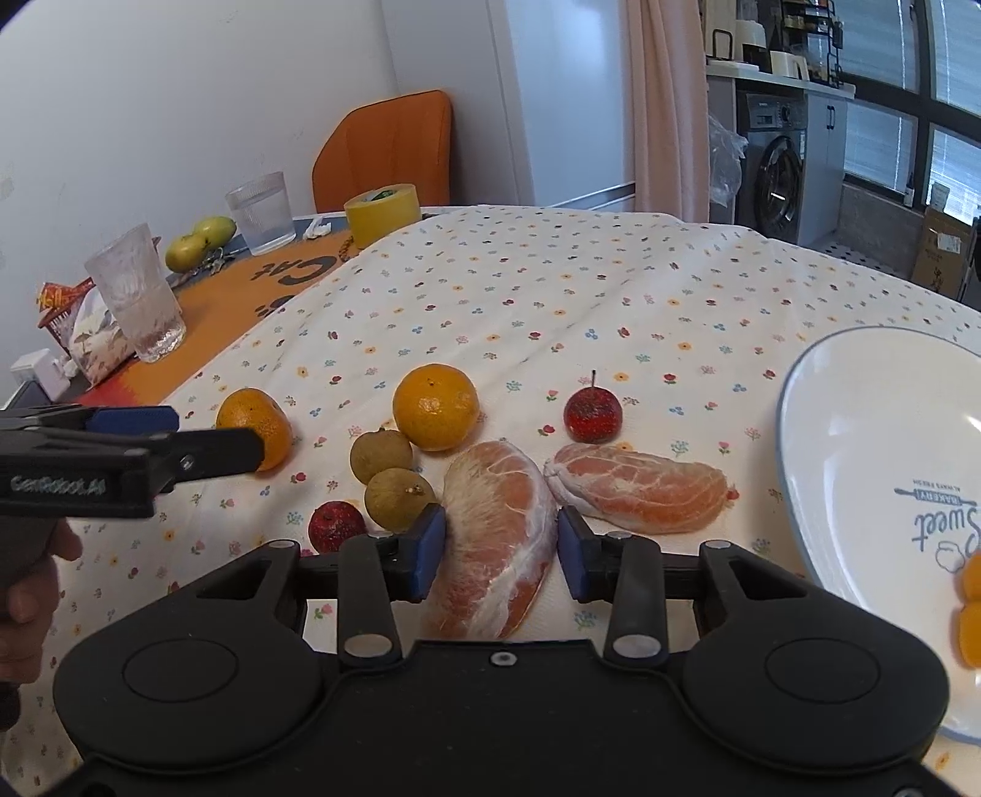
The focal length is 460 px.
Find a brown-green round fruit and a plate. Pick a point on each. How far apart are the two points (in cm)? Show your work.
Brown-green round fruit: pixel (396, 496), depth ≈ 16.8 cm
Plate: pixel (880, 408), depth ≈ 16.7 cm
Offset in the image plane ≈ 22.6 cm
Depth offset = 16.8 - 16.7 = 0.1 cm
Total distance = √(offset in the image plane² + depth offset²) = √(22.6² + 0.1²) = 22.6 cm
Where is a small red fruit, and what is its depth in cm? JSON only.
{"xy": [335, 521], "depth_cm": 16.6}
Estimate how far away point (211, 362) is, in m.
0.311
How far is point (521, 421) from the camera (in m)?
0.219
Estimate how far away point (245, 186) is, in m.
0.498
